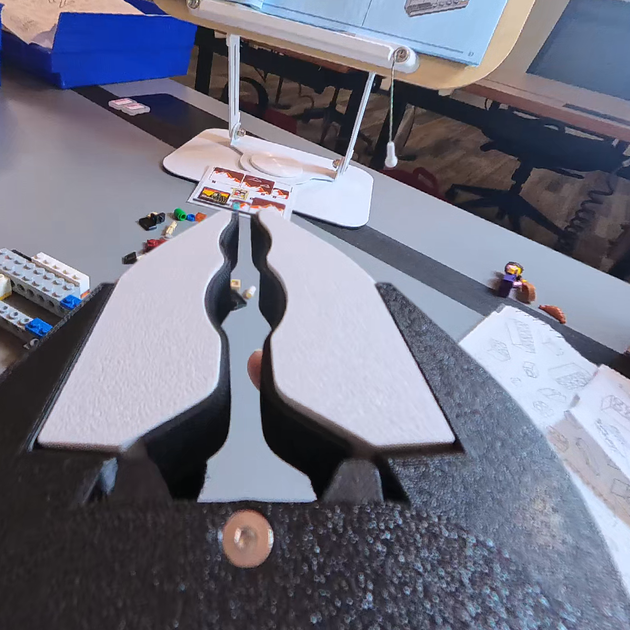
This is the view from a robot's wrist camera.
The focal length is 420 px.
Query: Tell me the distance between the camera and the spot at (x=47, y=189).
Result: That's 327 mm.
Query: Let me know the depth of the spot at (x=12, y=62).
Result: About 518 mm from the camera.
Query: Tell me how far into the scene the spot at (x=40, y=615) sits, measured from the camera.
Result: Looks like 46 mm.
Query: From the spot at (x=145, y=627), how far is the spot at (x=47, y=189)?
Result: Straight line: 384 mm.
Query: How far into the scene is the spot at (x=261, y=322), counting from the camera?
Result: Depth: 288 mm.
Query: How far back from the lens is the spot at (x=145, y=627)?
Result: The camera is 47 mm from the spot at (x=145, y=627).
Query: Quick one: depth of the spot at (x=608, y=377)?
Result: That's 327 mm.
